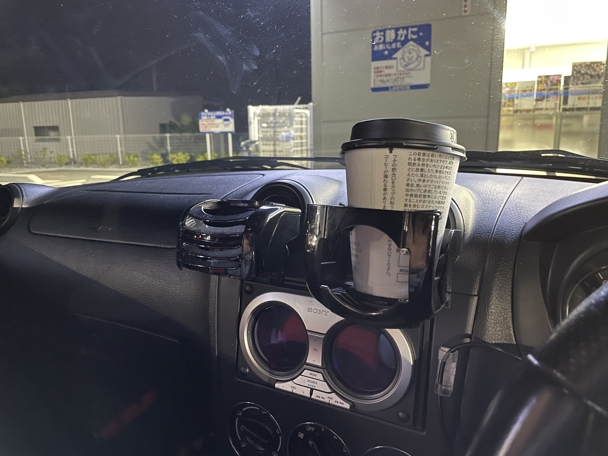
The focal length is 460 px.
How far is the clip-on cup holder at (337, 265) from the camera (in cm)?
35.7
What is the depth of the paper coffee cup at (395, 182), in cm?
34.3
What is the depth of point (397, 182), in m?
0.297
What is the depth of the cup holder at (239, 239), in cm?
42.3
